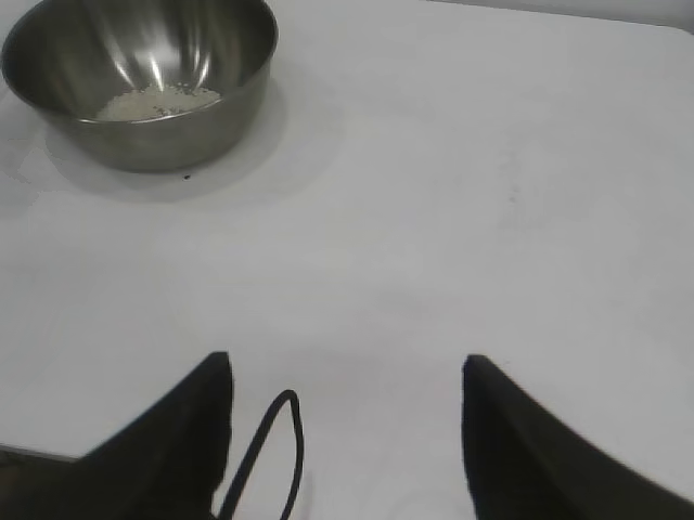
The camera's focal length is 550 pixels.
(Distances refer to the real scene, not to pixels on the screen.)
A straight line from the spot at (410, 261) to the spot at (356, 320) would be 6.5 cm long.
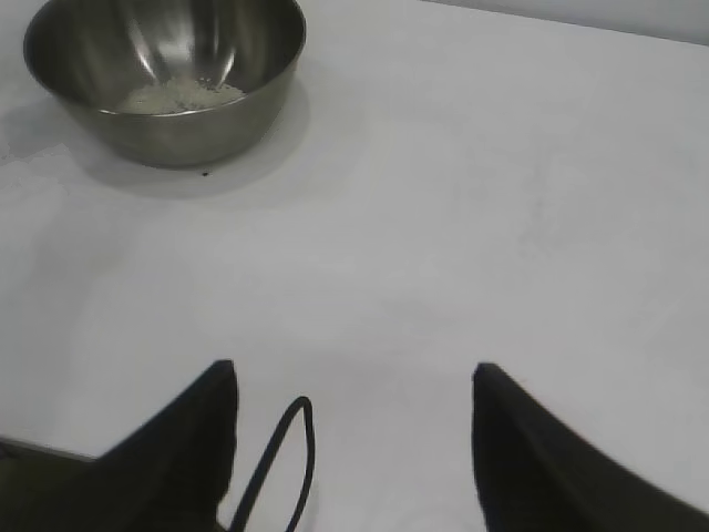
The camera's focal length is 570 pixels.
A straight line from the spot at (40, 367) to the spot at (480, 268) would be 29.8 cm long.
